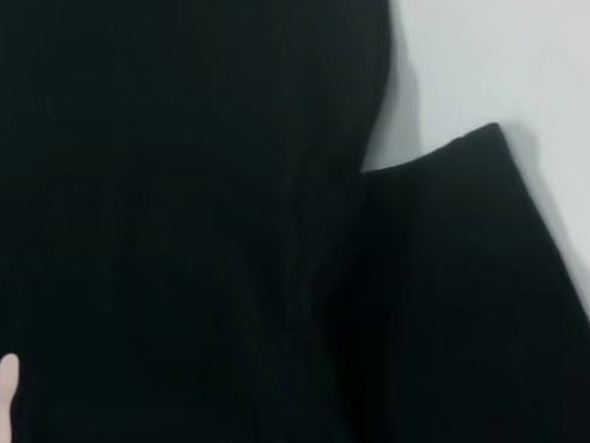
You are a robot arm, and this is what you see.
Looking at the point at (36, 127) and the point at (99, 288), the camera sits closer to the point at (99, 288).
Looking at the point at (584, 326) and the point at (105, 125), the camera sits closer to the point at (584, 326).
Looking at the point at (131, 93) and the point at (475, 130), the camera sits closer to the point at (475, 130).
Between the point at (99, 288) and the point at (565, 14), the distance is 20 cm.
